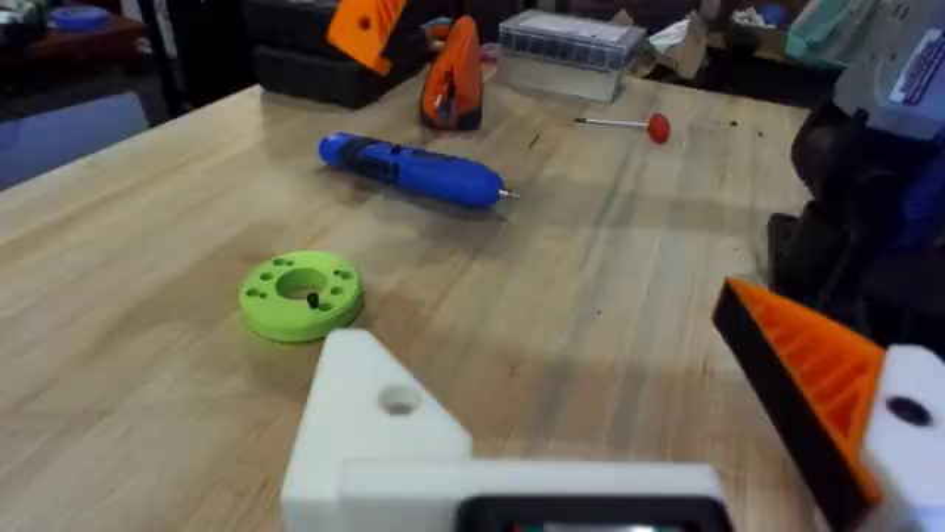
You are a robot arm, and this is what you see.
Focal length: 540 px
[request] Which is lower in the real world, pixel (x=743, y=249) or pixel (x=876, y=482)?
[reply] pixel (x=743, y=249)
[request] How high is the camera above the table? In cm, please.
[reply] about 28.3 cm
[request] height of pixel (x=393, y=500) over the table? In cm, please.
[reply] about 20.7 cm
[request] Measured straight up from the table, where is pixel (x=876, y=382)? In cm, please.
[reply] about 18.7 cm
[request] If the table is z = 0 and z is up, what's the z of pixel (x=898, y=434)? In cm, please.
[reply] about 17.8 cm
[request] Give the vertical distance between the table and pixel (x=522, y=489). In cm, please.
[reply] about 21.1 cm
